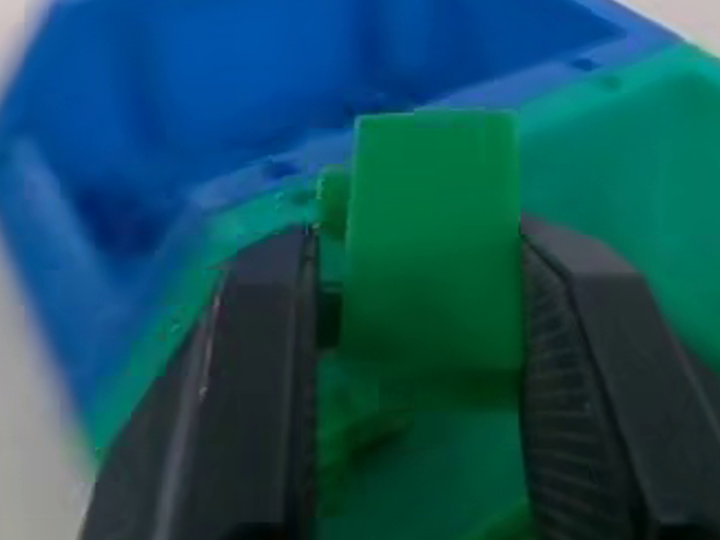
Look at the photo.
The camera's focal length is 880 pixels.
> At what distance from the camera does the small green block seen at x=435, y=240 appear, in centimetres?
9 cm
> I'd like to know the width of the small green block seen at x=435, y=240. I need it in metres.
0.02 m
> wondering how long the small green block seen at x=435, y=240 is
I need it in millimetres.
28 mm
